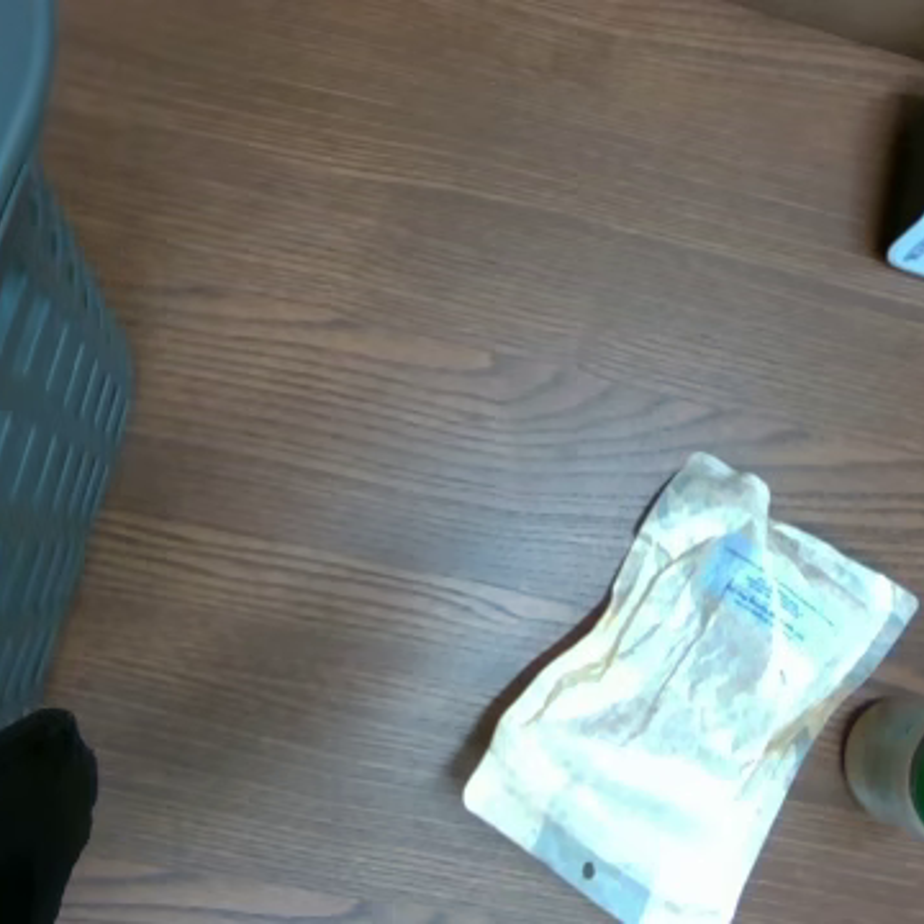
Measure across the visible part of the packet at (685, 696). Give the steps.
True size ~ 12.3 cm
Edges: (592, 630), (795, 774)
Apparent size = sqrt((795 - 592)**2 + (774 - 630)**2) = 249 px
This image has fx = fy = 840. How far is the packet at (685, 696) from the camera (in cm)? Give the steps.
Depth = focal length * true size / apparent size = 840 * 12.3 / 249 = 41.5 cm
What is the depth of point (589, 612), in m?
0.44
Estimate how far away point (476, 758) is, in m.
0.42
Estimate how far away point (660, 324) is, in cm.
47.3
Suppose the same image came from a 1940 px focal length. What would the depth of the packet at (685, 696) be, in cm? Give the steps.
Depth = focal length * true size / apparent size = 1940 * 12.3 / 249 = 95.8 cm
